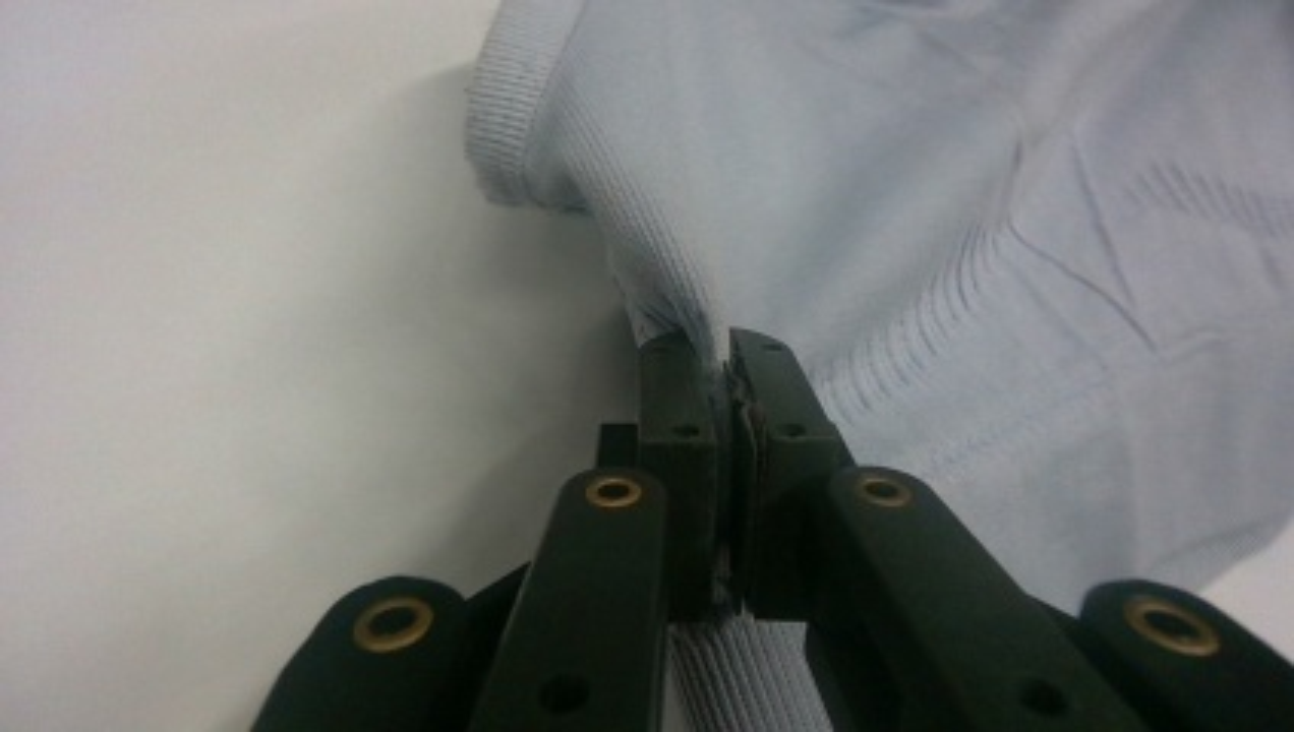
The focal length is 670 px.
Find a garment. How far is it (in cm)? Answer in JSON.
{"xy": [874, 202], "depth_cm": 21.0}
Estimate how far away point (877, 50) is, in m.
0.241
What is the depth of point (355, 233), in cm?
19.3
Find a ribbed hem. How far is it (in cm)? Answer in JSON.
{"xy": [532, 28], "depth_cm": 13.7}
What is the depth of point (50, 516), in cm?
13.5
